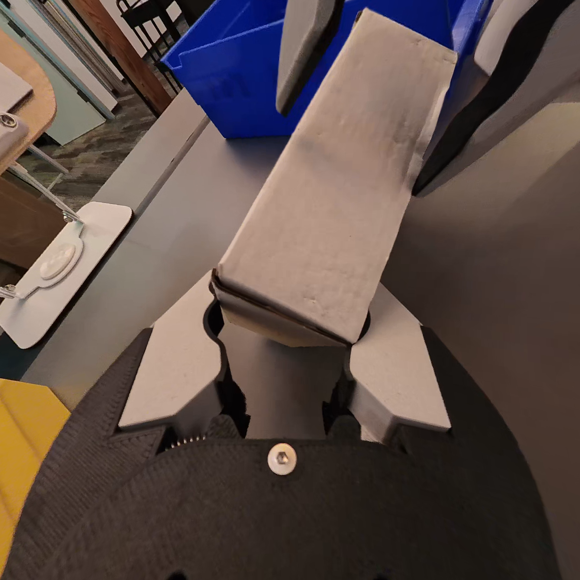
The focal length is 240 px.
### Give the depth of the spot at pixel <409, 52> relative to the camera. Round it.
11 centimeters

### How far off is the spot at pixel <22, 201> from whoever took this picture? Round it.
187 centimeters

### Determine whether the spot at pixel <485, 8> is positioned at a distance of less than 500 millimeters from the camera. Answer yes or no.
Yes

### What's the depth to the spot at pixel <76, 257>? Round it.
34 centimeters

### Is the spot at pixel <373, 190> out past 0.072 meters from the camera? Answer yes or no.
Yes

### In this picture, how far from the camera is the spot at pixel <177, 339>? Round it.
8 centimeters

